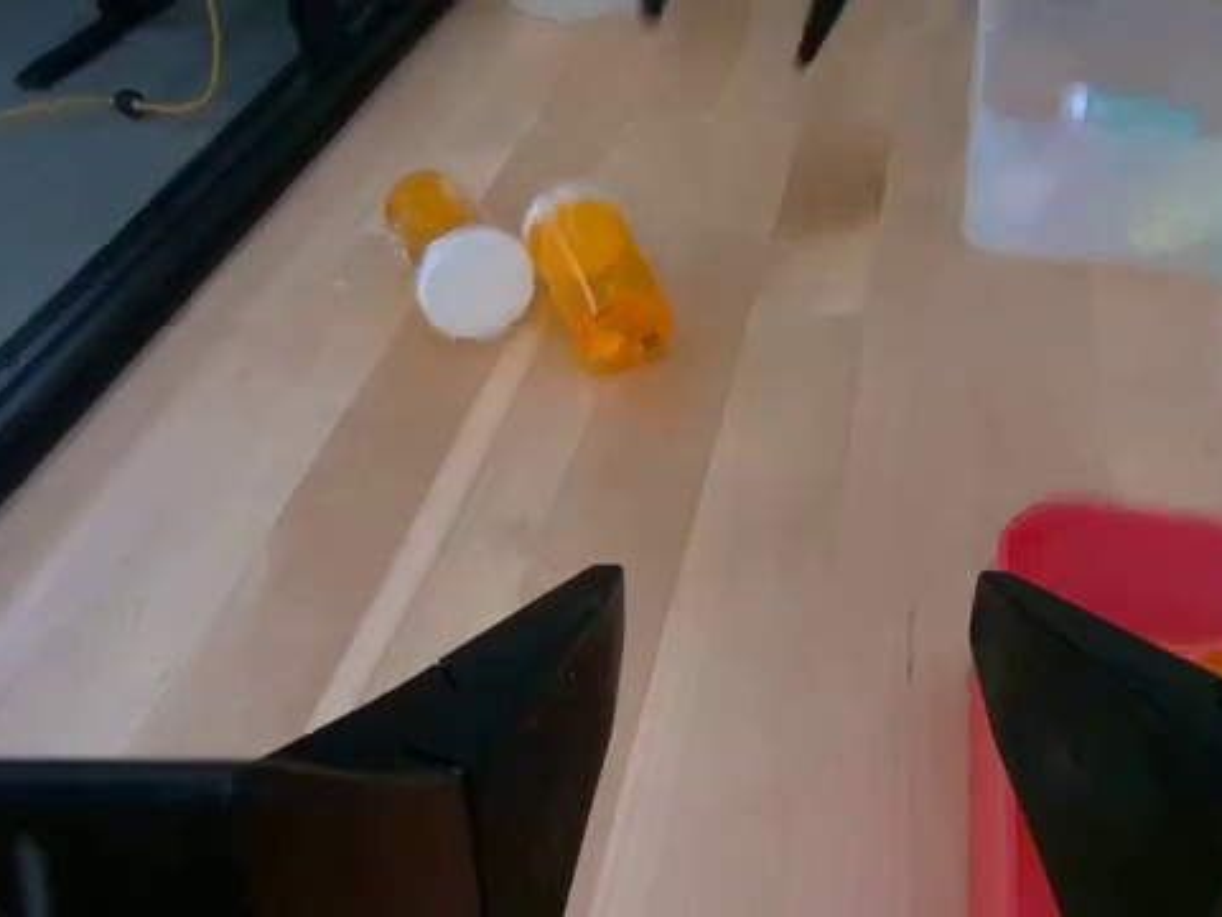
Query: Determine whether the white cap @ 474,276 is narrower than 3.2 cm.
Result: no
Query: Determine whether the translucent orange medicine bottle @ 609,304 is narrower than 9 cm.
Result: yes
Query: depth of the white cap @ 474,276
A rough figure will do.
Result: 32 cm
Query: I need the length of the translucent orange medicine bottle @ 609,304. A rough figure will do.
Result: 8 cm
